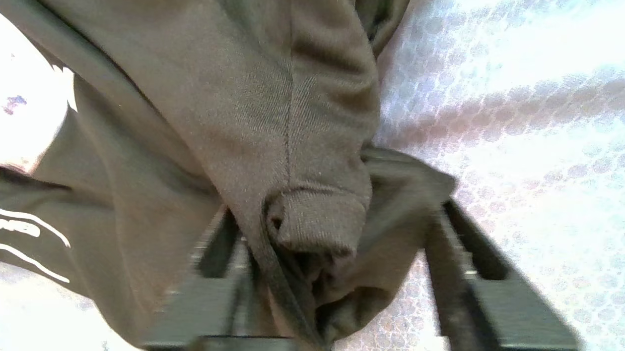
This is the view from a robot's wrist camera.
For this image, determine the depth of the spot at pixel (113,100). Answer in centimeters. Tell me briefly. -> Estimated at 12.4 centimetres.
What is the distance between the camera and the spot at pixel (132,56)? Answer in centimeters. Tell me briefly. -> Depth: 11.1 centimetres.
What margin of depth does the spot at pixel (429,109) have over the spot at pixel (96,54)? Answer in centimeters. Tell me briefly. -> Around 2.2 centimetres, I think.
